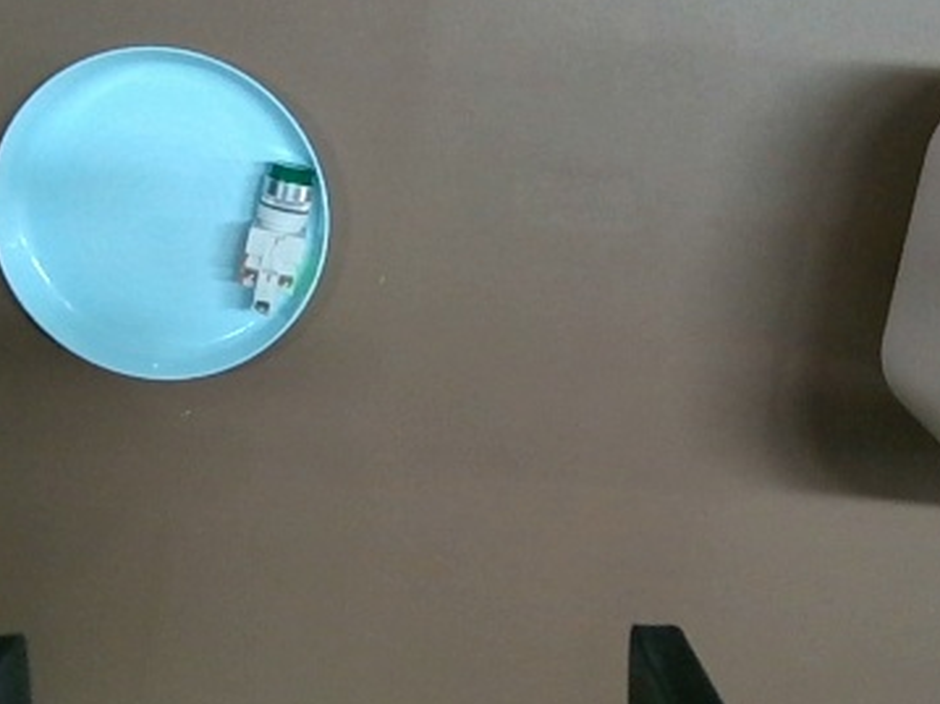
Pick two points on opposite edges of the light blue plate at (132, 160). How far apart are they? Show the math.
True size ≈ 18.3 cm
Opposite edges: (158, 48), (158, 378)
Size in pixels = 378 - 48 = 330 px
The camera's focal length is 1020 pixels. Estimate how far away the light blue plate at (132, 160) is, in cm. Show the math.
Distance from the camera = focal length × true size / size in pixels = 1020 × 18.3 / 330 = 56.6 cm
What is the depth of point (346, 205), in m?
0.569
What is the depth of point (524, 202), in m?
0.570
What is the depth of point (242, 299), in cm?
57.7
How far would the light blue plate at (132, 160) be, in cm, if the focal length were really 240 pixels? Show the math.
Distance from the camera = focal length × true size / size in pixels = 240 × 18.3 / 330 = 13.3 cm
